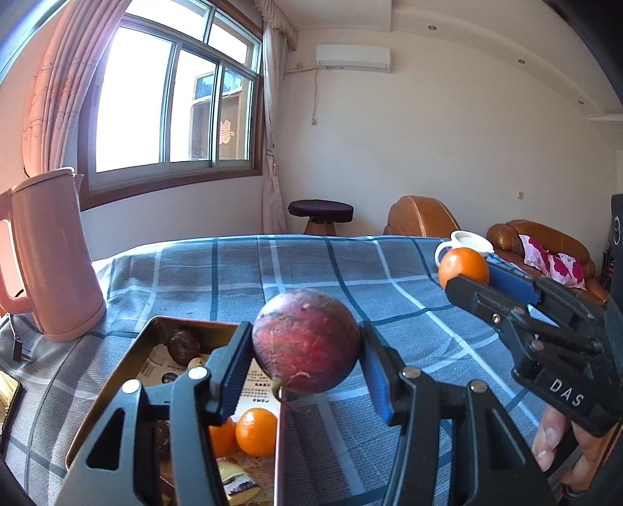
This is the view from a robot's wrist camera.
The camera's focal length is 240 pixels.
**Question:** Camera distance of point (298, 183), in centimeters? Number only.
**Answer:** 254

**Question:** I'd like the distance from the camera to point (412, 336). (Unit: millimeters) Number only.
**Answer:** 290

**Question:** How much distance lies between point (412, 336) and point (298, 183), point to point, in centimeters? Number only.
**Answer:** 247

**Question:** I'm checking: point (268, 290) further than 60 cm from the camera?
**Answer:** no

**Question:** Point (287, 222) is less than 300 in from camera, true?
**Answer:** yes

